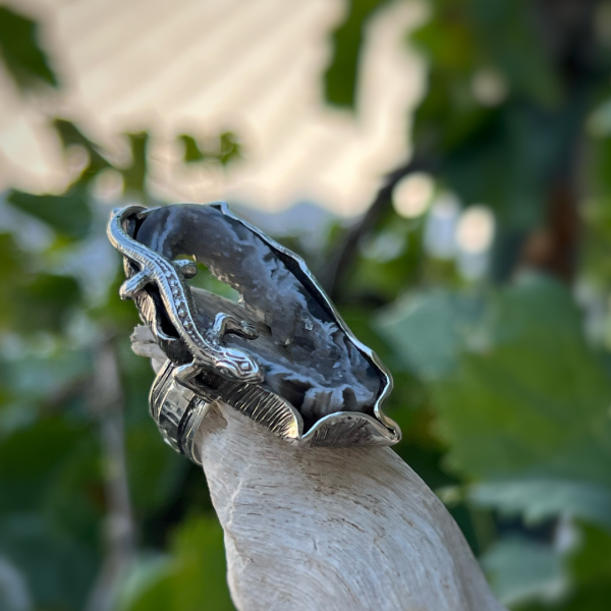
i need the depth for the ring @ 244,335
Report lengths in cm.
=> 13.4 cm
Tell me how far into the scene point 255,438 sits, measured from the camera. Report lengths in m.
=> 0.141 m
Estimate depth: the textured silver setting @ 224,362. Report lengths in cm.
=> 12.7 cm
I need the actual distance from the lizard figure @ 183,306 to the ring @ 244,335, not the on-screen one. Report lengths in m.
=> 0.009 m
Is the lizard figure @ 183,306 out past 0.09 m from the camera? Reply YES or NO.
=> YES
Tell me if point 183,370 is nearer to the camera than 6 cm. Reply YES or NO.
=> NO
